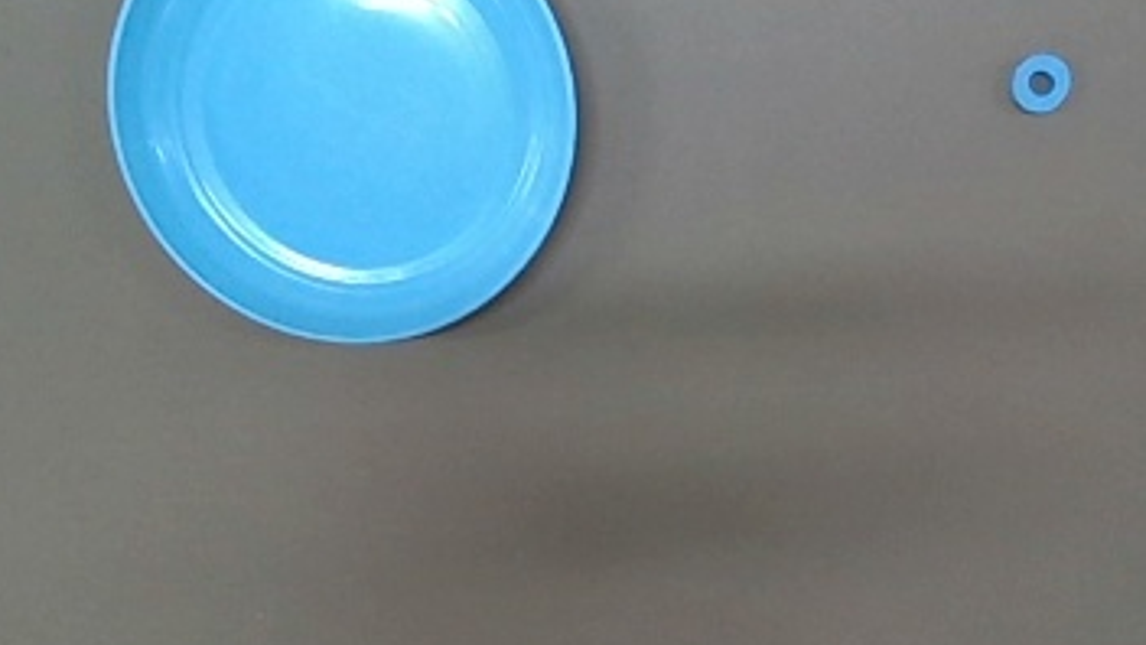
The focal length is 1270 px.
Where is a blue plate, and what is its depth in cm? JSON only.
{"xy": [343, 105], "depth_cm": 54.7}
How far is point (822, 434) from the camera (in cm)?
58.6
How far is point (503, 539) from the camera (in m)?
0.60
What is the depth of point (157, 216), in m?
0.54
